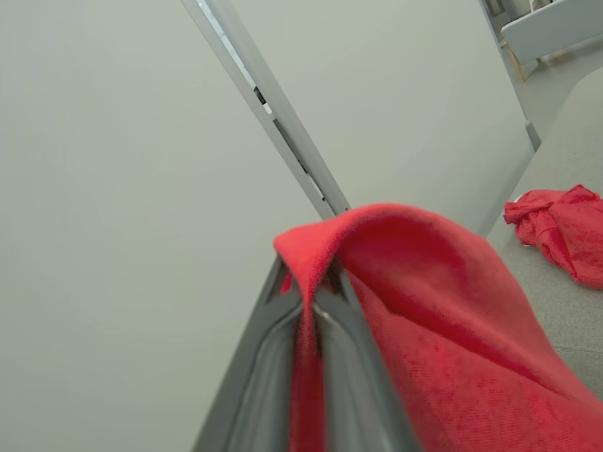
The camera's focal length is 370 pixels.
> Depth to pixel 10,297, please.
roughly 18.8 inches
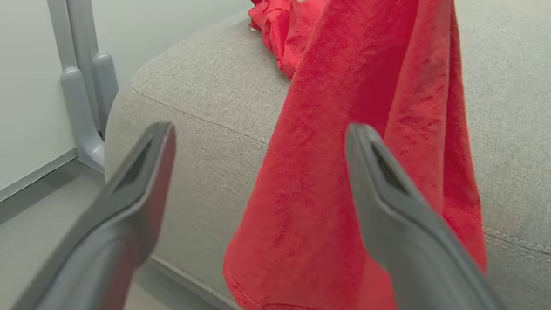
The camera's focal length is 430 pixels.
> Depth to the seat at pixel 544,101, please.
roughly 17.9 inches
